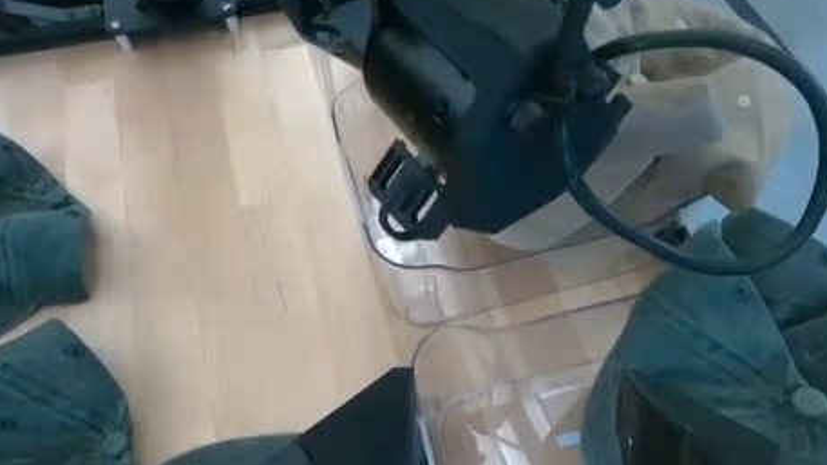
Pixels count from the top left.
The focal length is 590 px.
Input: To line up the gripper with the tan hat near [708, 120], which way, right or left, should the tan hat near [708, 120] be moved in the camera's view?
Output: Left
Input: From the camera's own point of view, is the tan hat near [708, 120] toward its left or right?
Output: Right
